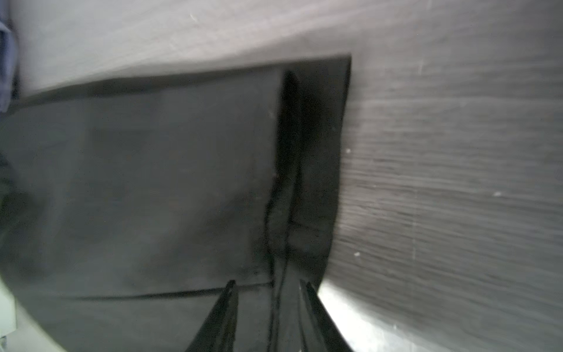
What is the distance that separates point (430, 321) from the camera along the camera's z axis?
84 millimetres

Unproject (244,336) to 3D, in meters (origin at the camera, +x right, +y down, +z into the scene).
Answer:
(-0.017, 0.090, 0.119)

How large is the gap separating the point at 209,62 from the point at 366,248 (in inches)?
5.29

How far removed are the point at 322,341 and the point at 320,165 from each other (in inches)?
2.60

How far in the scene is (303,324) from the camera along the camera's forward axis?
0.277ft

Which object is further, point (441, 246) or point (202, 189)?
point (202, 189)

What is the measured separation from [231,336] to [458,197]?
0.10 m

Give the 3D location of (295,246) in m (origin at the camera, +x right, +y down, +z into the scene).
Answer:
(0.013, 0.035, 0.106)

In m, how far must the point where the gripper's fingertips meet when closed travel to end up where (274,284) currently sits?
0.02

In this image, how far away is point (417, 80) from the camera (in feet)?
0.27

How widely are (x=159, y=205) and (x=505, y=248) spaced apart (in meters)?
0.16

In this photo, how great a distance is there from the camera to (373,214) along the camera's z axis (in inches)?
3.59

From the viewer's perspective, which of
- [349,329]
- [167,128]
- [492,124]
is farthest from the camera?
[167,128]

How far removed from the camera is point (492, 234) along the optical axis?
0.07 metres

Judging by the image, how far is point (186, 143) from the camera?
11.8cm

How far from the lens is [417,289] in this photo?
0.09 meters

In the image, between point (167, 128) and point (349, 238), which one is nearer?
point (349, 238)

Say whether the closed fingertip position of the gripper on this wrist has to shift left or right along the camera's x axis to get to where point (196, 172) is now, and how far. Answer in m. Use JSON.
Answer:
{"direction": "left", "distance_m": 0.044}

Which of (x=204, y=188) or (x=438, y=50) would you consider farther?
(x=204, y=188)

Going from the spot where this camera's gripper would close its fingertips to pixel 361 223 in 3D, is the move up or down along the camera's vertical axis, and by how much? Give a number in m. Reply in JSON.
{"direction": "up", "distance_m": 0.030}

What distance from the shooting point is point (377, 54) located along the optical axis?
87 millimetres

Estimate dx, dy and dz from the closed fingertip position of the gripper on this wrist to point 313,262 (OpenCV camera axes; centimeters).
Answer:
(2.1, -0.9, 0.8)

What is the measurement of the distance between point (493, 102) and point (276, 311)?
0.425 ft

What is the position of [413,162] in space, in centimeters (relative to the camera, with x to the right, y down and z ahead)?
(6.0, -0.6, 8.3)

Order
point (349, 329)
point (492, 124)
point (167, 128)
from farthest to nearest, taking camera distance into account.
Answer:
point (167, 128)
point (349, 329)
point (492, 124)

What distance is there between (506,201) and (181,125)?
0.505ft

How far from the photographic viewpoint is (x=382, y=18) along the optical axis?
0.09 m
